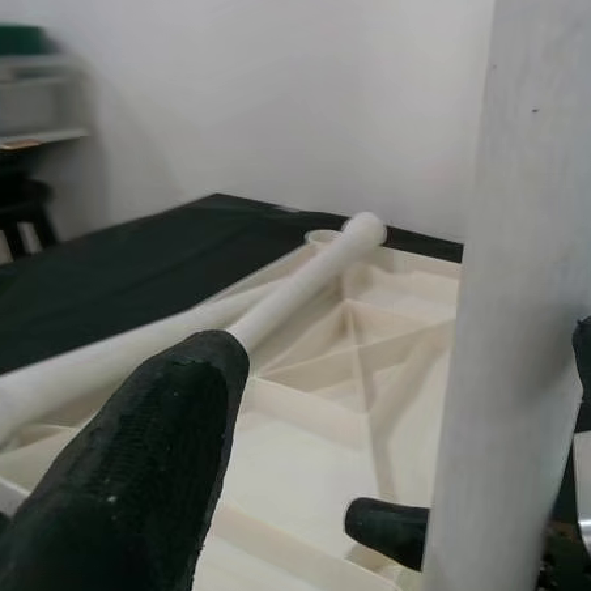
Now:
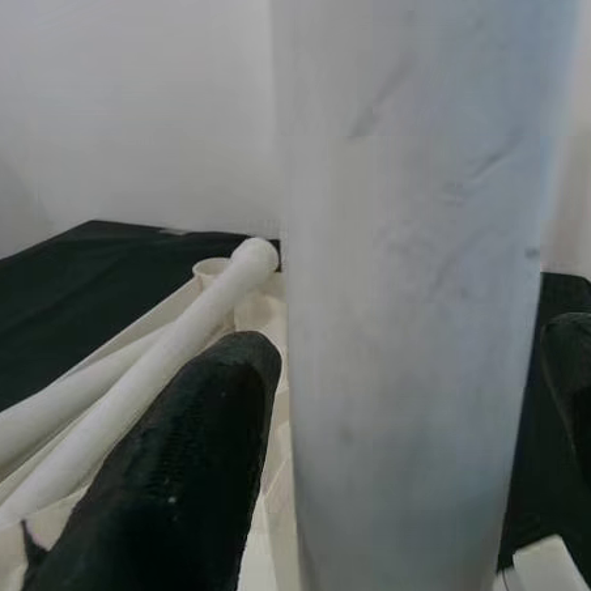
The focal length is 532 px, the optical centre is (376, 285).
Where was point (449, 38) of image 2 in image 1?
out of view
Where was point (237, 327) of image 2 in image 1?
[341, 291]
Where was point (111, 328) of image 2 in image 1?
[232, 279]
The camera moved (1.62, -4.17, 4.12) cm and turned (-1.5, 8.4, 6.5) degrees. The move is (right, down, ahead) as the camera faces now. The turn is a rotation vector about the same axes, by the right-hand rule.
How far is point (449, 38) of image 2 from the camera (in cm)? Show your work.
Match in image 1: out of view, so can't triangulate
Estimated depth ≈ 5.8 cm
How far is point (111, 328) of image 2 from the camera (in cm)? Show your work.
Match in image 1: (232, 279)
Lens distortion: small
Without the rotation = (232, 279) rotated by (1.5, -8.4, -6.5) degrees = (144, 286)
Disparity in y = 286 − 328 = -42 px
Pixels from centre = 286 − 285 = 1 px
Depth = (focal length × move down − pixels from centre × move ahead) / disparity = (532 × (-4.17) − 1 × 4.12) / (-42) = (-2218.44 − 4.12) / (-42) = -2222.56 / (-42) = 52.9 cm
